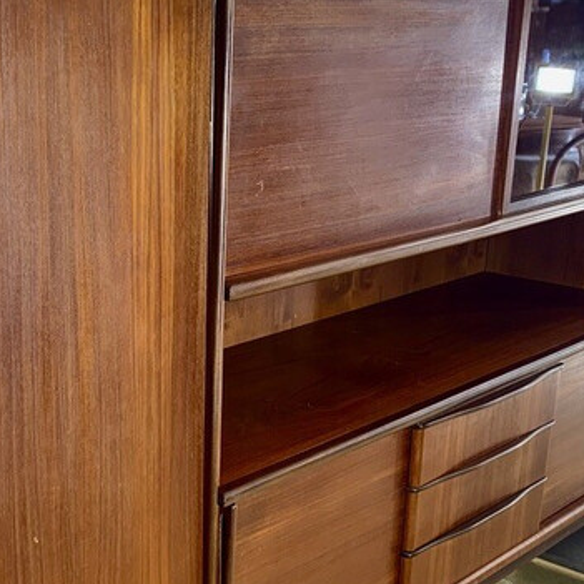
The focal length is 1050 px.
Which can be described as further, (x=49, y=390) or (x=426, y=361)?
(x=426, y=361)

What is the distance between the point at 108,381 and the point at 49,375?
0.07 metres

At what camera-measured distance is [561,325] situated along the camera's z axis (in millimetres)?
1896

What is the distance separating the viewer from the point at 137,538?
1.07 m

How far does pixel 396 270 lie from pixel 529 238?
0.34m

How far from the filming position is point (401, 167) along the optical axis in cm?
129

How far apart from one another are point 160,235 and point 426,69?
1.50ft

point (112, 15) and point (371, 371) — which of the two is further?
point (371, 371)

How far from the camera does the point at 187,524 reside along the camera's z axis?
44.2 inches

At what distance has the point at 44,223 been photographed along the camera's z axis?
0.90 m

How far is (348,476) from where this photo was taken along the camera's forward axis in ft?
4.44

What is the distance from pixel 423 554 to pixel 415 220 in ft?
1.66

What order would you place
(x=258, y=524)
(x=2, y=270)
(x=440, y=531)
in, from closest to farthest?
1. (x=2, y=270)
2. (x=258, y=524)
3. (x=440, y=531)

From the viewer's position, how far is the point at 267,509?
1.23m

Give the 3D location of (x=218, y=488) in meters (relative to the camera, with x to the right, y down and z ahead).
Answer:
(-0.08, 0.22, 1.16)

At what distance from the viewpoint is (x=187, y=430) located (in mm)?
1092

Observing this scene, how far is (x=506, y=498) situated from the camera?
1690 mm

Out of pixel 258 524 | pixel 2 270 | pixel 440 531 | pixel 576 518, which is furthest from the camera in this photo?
pixel 576 518

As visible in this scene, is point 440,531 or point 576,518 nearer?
point 440,531

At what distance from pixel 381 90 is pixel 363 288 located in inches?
29.9

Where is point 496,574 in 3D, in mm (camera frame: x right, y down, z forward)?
(331, 459, 1709)

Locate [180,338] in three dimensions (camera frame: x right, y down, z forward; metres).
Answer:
(-0.11, 0.05, 1.05)

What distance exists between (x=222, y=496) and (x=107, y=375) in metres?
0.24
